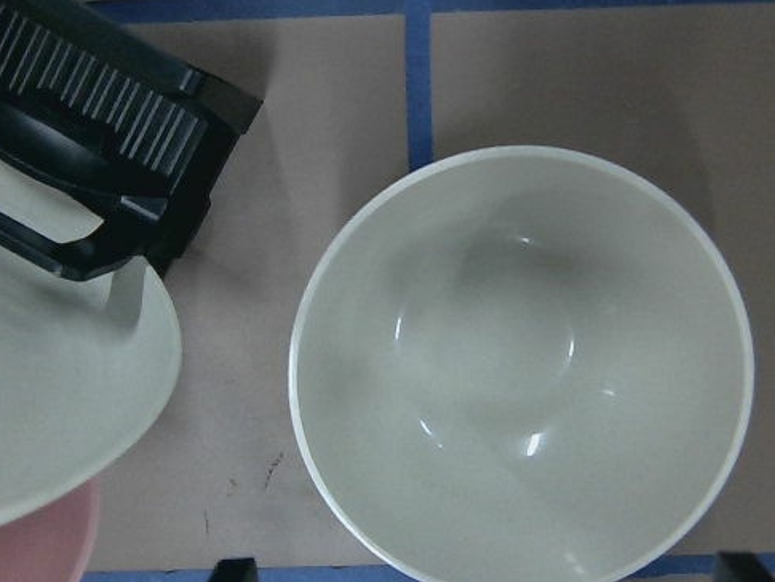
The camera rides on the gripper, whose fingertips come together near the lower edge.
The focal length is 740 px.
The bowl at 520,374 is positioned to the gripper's right.
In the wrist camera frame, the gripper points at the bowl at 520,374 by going up.
